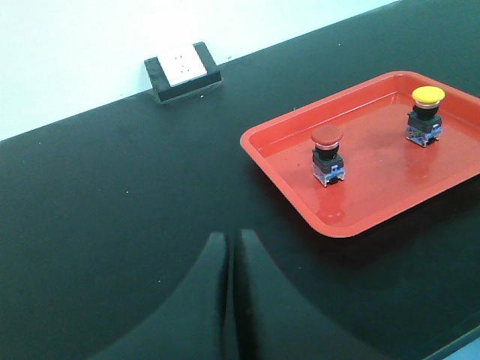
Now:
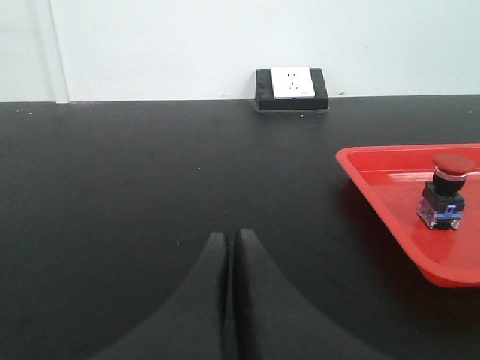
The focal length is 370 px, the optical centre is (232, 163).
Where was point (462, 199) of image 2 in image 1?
[341, 159]
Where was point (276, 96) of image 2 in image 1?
[172, 84]
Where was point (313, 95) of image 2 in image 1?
[204, 73]
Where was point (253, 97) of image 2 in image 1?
[150, 87]
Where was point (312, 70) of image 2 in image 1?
[196, 46]
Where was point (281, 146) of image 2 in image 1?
[193, 139]
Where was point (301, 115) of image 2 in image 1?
[201, 96]
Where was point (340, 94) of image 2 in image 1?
[229, 58]
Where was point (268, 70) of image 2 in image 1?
[156, 59]
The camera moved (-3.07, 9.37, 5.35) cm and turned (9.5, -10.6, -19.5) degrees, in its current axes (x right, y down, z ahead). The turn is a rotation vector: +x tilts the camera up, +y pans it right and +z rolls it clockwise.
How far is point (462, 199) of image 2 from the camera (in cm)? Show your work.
Same point in image 1: (341, 159)
Lens distortion: small
With the camera's turn undone = (341, 159) rotated by (-9.5, 10.6, 19.5) degrees = (406, 275)
Disparity in y = 275 - 199 = 76 px
Pixels from centre = 275 - 163 = 112 px
Depth = (focal length * move down - pixels from centre * move ahead) / disparity = (370 * 9.37 - 112 * 5.35) / 76 = (3466.9 - 599.2) / 76 = 2867.7 / 76 = 37.7 cm
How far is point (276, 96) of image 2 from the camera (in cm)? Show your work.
Same point in image 1: (172, 84)
Lens distortion: small
With the camera's turn undone = (172, 84) rotated by (-9.5, 10.6, 19.5) degrees = (259, 142)
Disparity in y = 142 - 96 = 46 px
Pixels from centre = 142 - 163 = -21 px
Depth = (focal length * move down - pixels from centre * move ahead) / disparity = (370 * 9.37 - (-21) * 5.35) / 46 = (3466.9 - (-112.35)) / 46 = 3579.25 / 46 = 77.8 cm
